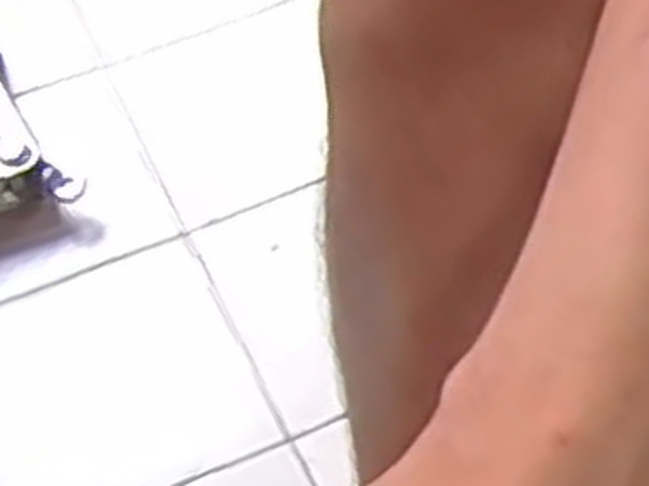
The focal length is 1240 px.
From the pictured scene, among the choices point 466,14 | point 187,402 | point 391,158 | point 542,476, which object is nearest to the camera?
point 542,476

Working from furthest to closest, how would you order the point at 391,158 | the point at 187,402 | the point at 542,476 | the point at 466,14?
the point at 187,402 → the point at 391,158 → the point at 466,14 → the point at 542,476

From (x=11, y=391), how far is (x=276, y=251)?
211 millimetres

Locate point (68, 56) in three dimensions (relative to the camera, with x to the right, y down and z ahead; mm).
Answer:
(-207, -151, 1023)

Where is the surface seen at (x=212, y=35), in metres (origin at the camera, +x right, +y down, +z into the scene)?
(-0.093, -0.171, 1.047)

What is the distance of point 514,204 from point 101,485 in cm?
47.3

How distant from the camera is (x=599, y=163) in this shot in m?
0.262

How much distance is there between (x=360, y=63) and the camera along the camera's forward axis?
404mm

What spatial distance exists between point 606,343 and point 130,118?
765 millimetres

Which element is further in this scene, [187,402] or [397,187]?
[187,402]

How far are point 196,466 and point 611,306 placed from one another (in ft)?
1.959

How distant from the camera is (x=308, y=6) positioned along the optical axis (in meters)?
1.075

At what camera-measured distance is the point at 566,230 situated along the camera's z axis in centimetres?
26.0

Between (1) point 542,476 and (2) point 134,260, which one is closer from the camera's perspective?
(1) point 542,476

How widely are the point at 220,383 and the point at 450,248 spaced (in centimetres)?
44.3

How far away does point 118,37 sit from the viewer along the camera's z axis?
1033 millimetres

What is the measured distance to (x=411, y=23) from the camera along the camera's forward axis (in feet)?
1.216

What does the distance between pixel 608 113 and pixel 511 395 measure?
6.6 cm

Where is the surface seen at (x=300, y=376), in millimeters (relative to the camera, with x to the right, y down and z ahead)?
(-16, 90, 833)

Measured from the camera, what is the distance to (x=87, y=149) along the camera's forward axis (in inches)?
37.36

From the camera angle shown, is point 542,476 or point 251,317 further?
point 251,317

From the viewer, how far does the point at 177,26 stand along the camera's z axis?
103.8cm

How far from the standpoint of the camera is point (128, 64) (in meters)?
1.024
